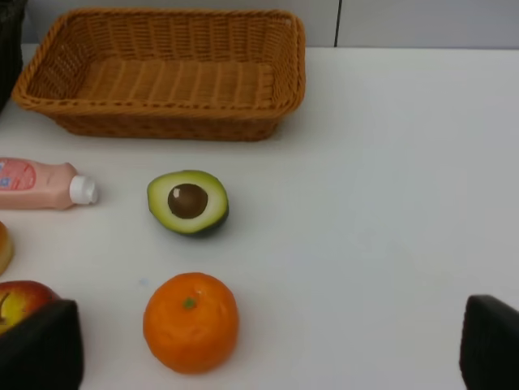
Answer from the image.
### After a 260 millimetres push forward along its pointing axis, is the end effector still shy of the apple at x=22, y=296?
Nope.

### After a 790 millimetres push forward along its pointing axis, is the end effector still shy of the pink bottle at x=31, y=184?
Nope.

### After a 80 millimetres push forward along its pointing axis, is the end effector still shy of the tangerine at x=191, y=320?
Yep.

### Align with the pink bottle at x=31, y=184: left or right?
It's left for the pink bottle at x=31, y=184.

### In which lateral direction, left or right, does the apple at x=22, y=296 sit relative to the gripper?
Confirmed: left.

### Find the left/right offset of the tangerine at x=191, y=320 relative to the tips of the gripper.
Roughly 51 millimetres to the left.

